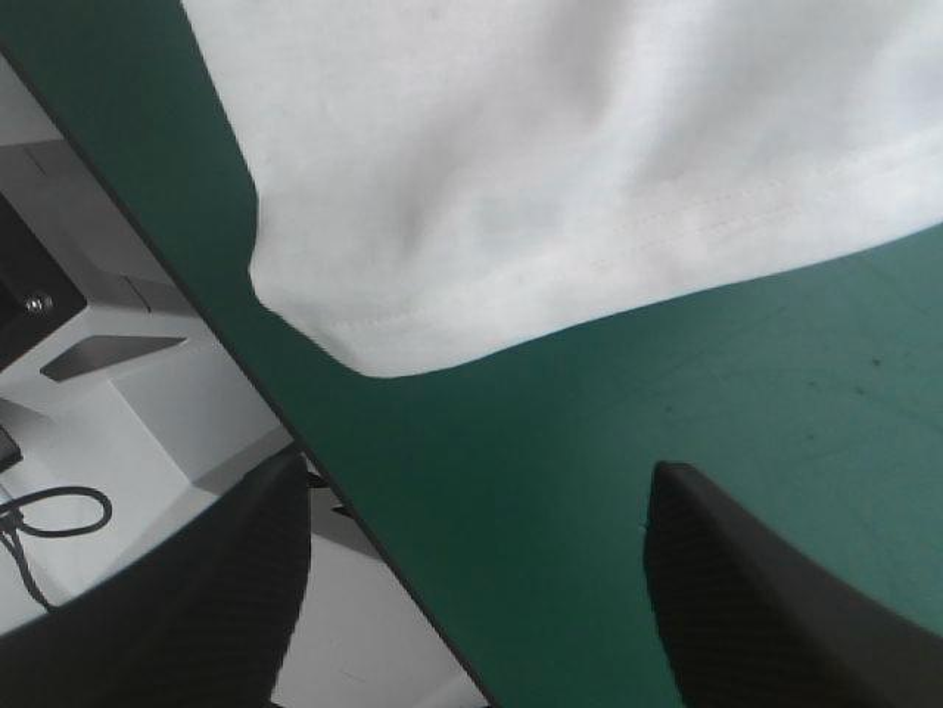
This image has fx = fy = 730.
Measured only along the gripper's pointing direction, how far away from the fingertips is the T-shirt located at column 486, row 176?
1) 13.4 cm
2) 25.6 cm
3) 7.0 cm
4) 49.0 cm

3)

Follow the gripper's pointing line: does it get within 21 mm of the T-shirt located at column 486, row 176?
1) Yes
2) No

2)

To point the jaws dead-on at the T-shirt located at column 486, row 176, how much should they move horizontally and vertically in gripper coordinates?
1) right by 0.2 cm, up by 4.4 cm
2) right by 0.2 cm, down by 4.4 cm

1)

